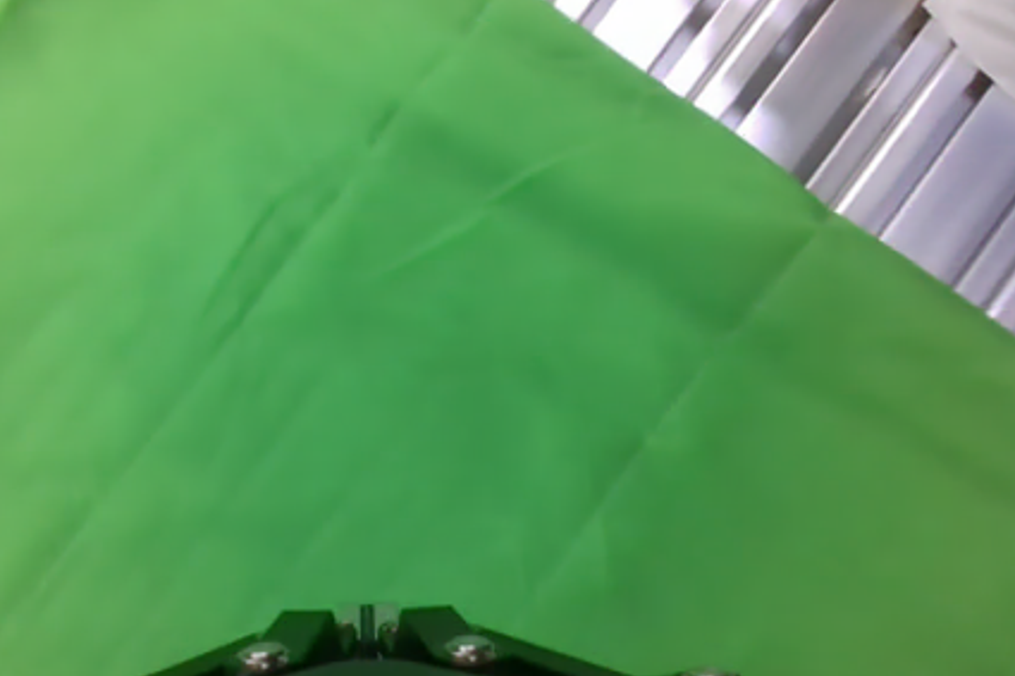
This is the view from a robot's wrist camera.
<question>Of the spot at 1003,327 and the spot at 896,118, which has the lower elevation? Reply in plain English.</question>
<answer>Of the spot at 1003,327 and the spot at 896,118, the spot at 896,118 is lower.</answer>
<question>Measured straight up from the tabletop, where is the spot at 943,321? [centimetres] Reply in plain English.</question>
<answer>Relative to the tabletop, the height of the spot at 943,321 is 1.8 cm.</answer>
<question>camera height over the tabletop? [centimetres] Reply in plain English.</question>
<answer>The camera is 49.6 cm above the tabletop.</answer>
